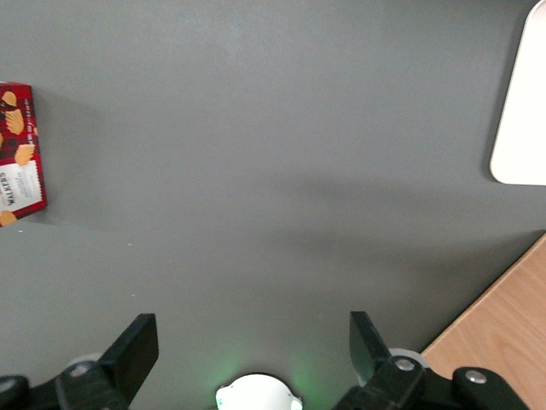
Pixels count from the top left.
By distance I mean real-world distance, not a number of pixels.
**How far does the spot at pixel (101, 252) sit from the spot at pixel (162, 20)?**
~421 mm

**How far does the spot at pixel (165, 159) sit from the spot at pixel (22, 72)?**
~256 mm

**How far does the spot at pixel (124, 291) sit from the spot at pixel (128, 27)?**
~473 mm

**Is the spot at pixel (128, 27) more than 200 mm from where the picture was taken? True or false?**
True

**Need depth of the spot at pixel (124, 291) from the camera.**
Roughly 657 mm.

